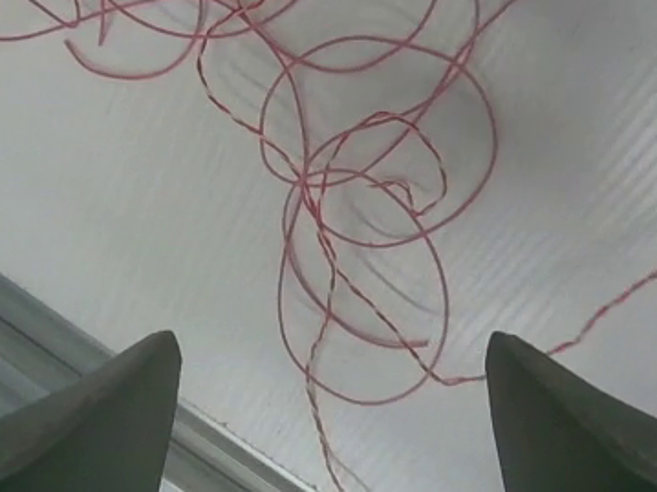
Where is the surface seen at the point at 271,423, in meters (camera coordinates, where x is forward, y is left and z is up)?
(0.284, 0.023, -0.071)

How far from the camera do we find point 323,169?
24.6 centimetres

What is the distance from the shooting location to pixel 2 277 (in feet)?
0.98

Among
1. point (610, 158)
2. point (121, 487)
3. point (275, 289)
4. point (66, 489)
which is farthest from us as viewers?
point (275, 289)

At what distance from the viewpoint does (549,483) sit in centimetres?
10.6

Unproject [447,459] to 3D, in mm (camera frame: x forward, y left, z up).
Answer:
(267, -45, -81)

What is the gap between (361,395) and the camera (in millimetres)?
269

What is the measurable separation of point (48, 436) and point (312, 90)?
17.1 cm

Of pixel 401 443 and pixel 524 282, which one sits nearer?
pixel 524 282

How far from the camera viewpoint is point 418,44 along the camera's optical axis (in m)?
0.23

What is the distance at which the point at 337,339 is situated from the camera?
265 mm

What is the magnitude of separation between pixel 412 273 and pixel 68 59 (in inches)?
5.75

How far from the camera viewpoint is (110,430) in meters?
0.11

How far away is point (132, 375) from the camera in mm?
118

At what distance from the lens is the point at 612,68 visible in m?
0.21

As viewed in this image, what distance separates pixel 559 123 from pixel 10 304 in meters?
0.23

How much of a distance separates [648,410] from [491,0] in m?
0.14

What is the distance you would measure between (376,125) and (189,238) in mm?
84

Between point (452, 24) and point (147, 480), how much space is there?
0.16 m

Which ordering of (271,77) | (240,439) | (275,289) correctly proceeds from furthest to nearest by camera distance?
1. (240,439)
2. (275,289)
3. (271,77)

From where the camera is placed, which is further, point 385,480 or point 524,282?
point 385,480

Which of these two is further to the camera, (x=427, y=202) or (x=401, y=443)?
(x=401, y=443)

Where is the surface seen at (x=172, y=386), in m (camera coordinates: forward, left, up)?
(0.148, 0.032, -0.029)
